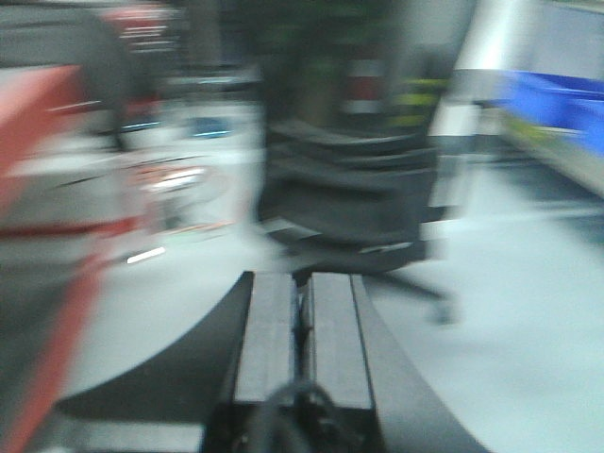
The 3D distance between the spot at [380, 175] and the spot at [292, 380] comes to 1.09 metres.
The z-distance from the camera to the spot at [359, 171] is 1.14 metres.
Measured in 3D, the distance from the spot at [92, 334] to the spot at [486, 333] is 1.16 metres.
